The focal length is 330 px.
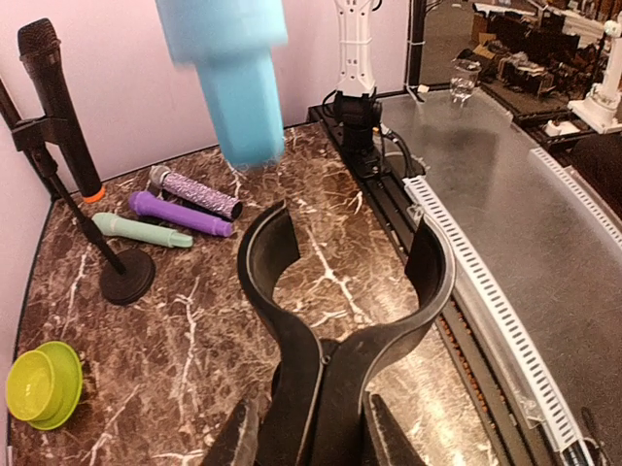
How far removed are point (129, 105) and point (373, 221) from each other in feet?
2.000

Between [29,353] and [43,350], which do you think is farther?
[43,350]

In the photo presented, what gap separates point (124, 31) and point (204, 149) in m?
0.338

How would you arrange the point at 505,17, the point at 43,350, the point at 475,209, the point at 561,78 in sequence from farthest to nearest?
the point at 505,17
the point at 561,78
the point at 475,209
the point at 43,350

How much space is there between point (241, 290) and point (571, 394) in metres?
0.514

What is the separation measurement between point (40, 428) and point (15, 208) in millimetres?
492

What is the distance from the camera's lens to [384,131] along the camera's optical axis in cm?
68.7

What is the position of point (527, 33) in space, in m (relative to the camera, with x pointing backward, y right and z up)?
(-2.259, 2.122, 1.901)

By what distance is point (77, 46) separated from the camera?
0.526m

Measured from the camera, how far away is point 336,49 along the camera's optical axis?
2.349 ft

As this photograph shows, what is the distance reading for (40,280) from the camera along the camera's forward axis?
53.4 cm

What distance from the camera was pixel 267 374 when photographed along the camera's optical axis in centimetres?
40.6

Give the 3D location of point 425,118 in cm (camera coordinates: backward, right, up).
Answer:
(-74.9, 29.9, 28.3)

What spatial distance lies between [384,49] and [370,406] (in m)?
0.863

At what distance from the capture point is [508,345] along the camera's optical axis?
38.6 centimetres

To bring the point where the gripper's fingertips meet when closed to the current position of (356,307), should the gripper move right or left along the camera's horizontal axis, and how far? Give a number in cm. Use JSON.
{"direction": "right", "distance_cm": 7.2}

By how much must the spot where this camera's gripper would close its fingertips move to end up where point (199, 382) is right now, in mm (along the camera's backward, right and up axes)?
(-310, -140, -143)

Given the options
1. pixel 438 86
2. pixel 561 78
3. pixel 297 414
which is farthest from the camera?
pixel 561 78

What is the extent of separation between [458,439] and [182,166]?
0.724m

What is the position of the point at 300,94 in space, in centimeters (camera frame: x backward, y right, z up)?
(-78.6, -0.6, 34.9)

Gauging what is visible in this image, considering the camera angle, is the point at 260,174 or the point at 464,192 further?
the point at 260,174

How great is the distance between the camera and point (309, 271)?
1.648 ft

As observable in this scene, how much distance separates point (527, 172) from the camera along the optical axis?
0.604 metres

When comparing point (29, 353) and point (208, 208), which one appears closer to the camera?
point (29, 353)

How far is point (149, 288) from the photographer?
1.658 ft

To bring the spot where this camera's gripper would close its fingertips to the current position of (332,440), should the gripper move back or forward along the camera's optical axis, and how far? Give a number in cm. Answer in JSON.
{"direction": "back", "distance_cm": 2.0}

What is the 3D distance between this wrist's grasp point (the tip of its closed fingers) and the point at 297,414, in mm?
17
